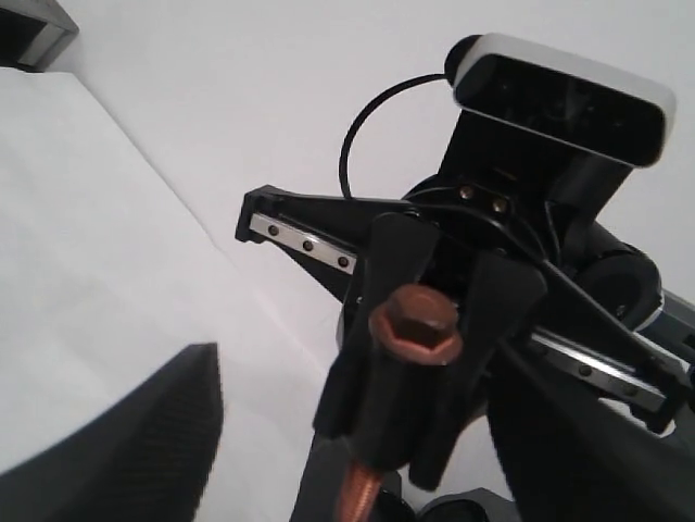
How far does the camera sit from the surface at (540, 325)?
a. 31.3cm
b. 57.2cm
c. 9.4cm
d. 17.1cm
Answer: d.
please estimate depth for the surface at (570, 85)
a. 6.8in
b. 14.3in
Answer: a.
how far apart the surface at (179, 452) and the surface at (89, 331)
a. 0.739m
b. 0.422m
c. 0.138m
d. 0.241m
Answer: b.
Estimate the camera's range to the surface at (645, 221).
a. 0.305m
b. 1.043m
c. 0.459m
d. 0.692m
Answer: d.
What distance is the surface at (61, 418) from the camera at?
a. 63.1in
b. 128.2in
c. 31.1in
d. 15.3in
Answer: d.
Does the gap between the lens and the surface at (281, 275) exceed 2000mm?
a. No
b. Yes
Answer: a.
